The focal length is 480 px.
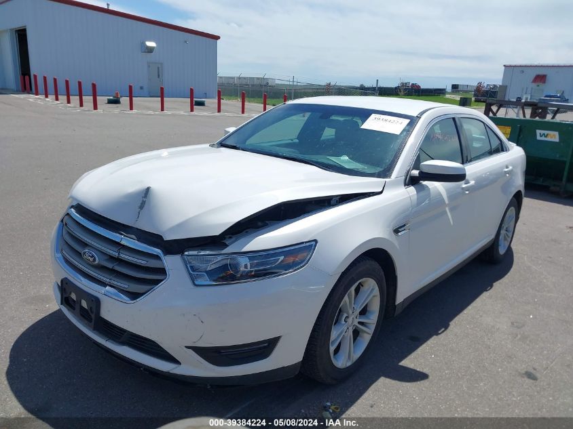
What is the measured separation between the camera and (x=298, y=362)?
2615 millimetres

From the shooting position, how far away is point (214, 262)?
7.85 ft

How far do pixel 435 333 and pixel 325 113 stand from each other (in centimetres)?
202

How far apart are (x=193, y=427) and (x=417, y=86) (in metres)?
51.2

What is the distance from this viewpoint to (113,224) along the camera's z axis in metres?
2.71

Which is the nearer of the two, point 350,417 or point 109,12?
point 350,417

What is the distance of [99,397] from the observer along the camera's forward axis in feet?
8.93

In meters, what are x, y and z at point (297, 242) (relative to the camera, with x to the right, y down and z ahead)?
(0.06, 0.15, 2.52)

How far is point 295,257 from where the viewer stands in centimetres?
250

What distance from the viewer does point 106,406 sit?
266 cm

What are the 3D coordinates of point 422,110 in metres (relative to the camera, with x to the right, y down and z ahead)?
(1.11, -0.85, 3.91)

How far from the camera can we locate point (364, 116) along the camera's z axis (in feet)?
12.8

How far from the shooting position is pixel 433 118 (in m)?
3.87

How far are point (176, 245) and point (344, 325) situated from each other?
3.75 ft

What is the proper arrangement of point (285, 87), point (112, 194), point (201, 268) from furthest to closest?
point (285, 87) > point (112, 194) > point (201, 268)

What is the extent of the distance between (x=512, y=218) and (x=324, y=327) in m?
3.69

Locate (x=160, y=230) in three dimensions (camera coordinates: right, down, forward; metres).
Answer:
(-0.65, 0.08, 2.47)

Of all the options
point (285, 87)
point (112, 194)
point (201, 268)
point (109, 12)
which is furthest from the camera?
point (285, 87)

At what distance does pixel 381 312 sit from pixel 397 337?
1.75 feet

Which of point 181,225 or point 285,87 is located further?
point 285,87

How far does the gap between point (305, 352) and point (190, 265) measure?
0.84 meters

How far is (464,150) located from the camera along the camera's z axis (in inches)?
170
